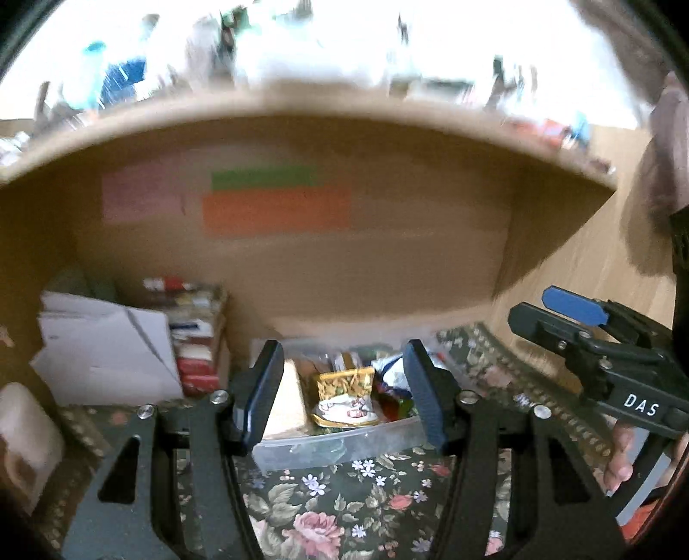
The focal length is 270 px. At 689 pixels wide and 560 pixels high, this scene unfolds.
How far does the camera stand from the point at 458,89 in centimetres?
13.2

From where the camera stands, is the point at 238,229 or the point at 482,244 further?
the point at 482,244

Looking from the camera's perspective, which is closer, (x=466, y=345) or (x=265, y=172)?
(x=265, y=172)

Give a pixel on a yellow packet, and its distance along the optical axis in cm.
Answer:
(345, 388), 24.7 cm

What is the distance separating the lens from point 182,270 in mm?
334

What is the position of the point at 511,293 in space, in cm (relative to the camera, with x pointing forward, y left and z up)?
(43.5, -32.0, -2.8)

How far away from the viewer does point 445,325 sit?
1.617 ft

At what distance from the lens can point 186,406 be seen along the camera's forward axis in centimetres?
24.9

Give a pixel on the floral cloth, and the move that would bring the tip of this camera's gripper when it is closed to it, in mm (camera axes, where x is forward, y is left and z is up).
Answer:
(345, 496), offset (75, -1, -189)

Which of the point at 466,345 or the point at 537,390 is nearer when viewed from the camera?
the point at 537,390

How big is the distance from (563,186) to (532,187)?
71mm

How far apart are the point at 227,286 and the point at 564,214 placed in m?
0.531

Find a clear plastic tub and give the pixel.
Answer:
(327, 448)

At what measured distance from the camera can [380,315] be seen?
1.468 ft

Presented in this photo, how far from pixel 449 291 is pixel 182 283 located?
1.457 ft

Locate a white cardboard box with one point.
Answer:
(108, 358)

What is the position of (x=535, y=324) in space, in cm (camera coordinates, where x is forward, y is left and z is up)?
(11.9, -10.8, -2.6)

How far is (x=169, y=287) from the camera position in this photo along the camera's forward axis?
31.9cm

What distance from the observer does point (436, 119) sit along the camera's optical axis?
0.128 metres

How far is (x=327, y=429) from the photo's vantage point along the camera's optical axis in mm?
221

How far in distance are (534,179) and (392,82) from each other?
0.387 m
